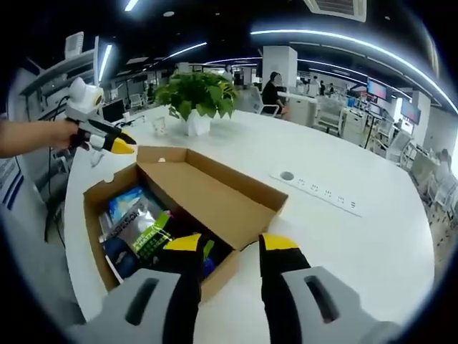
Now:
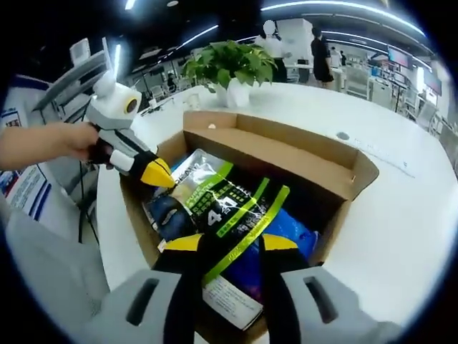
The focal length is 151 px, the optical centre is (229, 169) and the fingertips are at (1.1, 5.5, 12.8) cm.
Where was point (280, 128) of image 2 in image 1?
[220, 168]
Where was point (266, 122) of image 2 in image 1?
[210, 160]
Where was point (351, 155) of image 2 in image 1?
[278, 200]
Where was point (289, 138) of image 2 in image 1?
[225, 179]
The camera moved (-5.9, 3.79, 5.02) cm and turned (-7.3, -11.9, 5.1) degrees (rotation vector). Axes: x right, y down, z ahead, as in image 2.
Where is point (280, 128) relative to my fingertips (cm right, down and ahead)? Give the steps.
Match in image 1: (220, 168)
Lens distortion: too large to triangulate
Depth ≈ 29.2 cm
Right of the camera ≈ 10.6 cm
Down from the camera ≈ -8.5 cm
Offset = (right, down, depth) - fingertips = (10.6, -8.5, 29.2) - (1.1, 5.5, 12.8) = (9.5, -14.0, 16.4) cm
Between the fingers? no
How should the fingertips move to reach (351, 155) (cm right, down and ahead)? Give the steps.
Match in image 1: (278, 200)
Lens distortion: too large to triangulate
Depth ≈ 19.9 cm
Right of the camera ≈ 21.1 cm
Down from the camera ≈ -2.5 cm
Offset = (right, down, depth) - fingertips = (21.1, -2.5, 19.9) - (1.1, 5.5, 12.8) = (20.0, -8.0, 7.1) cm
Between the fingers? no
